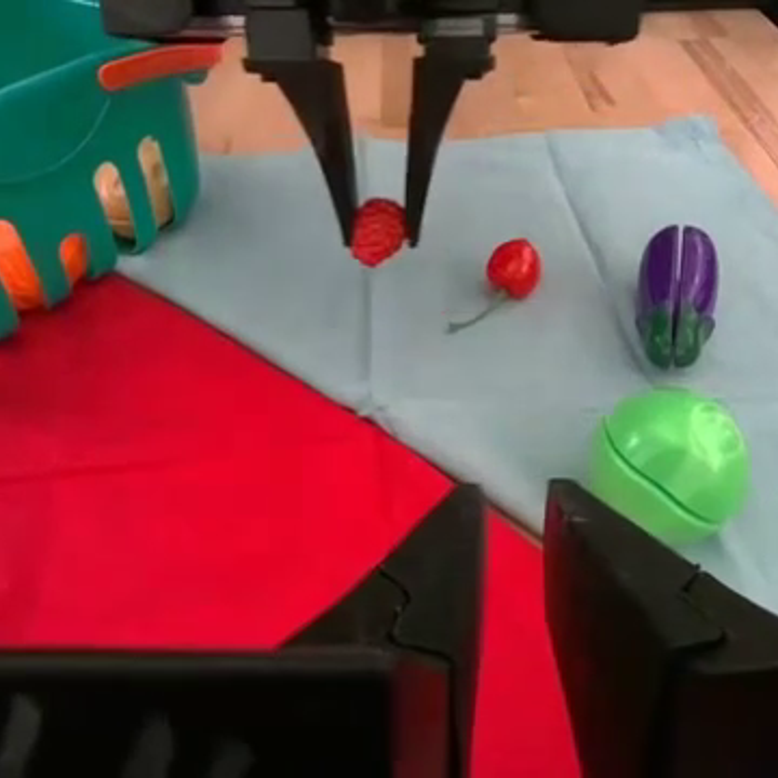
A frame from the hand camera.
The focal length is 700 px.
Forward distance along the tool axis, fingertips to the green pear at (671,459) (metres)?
Estimated 0.091 metres.

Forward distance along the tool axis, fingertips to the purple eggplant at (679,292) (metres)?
Estimated 0.184 metres.

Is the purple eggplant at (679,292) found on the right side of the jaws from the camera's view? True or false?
true

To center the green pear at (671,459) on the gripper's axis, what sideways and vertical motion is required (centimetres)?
You'd move 5.5 centimetres to the right and 3.2 centimetres down.

